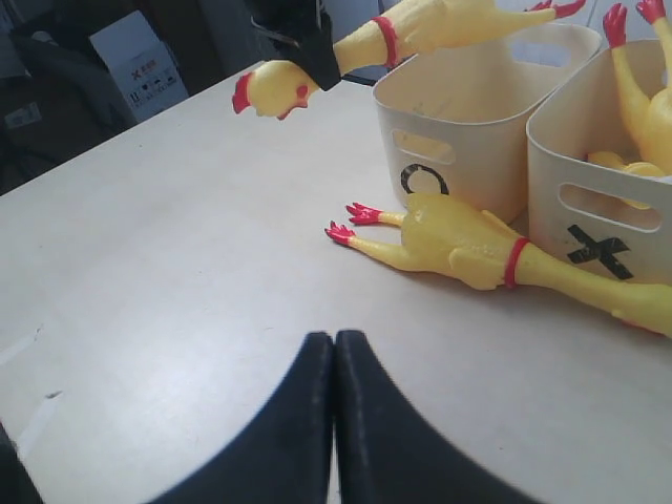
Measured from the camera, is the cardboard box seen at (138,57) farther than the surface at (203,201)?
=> Yes
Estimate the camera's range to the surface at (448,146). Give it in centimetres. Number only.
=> 50.8
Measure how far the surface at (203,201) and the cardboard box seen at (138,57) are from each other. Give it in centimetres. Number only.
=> 116.4
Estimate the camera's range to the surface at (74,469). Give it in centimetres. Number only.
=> 44.3
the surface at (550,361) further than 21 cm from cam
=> Yes
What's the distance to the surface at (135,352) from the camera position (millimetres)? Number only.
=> 532
